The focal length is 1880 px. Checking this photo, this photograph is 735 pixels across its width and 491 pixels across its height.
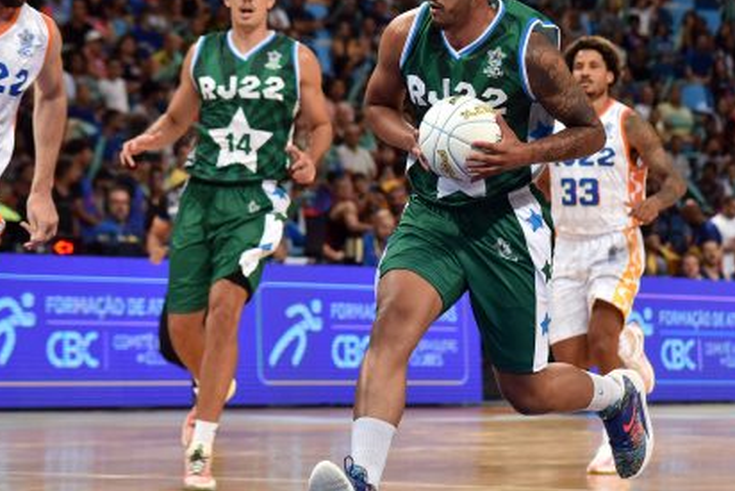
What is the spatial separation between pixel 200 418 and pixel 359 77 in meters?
15.5

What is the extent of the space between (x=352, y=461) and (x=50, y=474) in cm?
393

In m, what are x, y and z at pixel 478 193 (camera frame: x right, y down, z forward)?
(0.42, -0.19, 7.09)

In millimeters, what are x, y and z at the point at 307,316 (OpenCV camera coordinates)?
(-553, 660, 17507)

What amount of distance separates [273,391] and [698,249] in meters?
6.72

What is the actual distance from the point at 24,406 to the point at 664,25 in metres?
18.8

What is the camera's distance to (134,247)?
56.1ft

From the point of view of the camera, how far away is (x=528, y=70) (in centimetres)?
711

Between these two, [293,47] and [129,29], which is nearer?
[293,47]

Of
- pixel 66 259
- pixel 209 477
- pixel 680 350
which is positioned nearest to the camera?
pixel 209 477

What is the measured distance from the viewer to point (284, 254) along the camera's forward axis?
61.2 ft

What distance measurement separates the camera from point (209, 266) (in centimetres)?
1011

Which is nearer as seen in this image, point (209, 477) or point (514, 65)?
point (514, 65)

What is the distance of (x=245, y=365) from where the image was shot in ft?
56.0

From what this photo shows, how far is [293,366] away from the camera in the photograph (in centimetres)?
1746

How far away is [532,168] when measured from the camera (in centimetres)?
749

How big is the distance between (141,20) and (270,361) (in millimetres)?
7128

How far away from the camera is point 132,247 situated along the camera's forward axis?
17087 millimetres

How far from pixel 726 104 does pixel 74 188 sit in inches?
573

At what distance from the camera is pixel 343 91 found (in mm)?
22745

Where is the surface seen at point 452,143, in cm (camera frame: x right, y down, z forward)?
(31, -37, 680)

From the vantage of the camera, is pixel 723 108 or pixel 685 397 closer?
pixel 685 397

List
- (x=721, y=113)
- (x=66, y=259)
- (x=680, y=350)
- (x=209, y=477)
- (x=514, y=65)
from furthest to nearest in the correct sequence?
(x=721, y=113) > (x=680, y=350) > (x=66, y=259) > (x=209, y=477) > (x=514, y=65)
